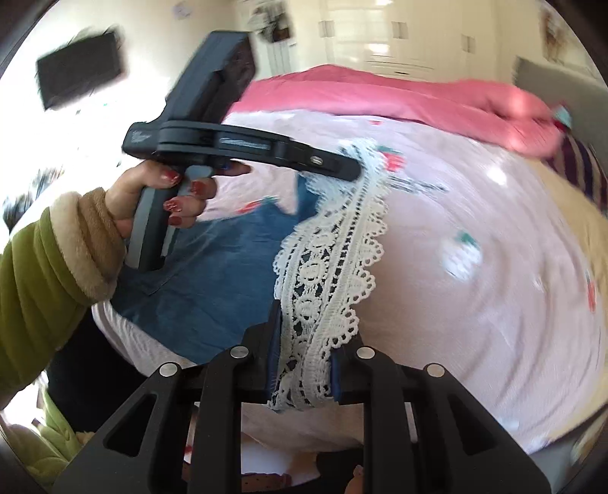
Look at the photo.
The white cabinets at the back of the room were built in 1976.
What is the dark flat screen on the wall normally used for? watching shows or videos
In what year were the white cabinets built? 1976
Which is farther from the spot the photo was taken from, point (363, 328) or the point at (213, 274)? The point at (213, 274)
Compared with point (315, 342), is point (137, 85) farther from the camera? Yes
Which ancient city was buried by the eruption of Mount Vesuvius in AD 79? Pompeii
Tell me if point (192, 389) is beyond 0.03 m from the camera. Yes
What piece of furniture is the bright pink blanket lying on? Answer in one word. bed
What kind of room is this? a bedroom
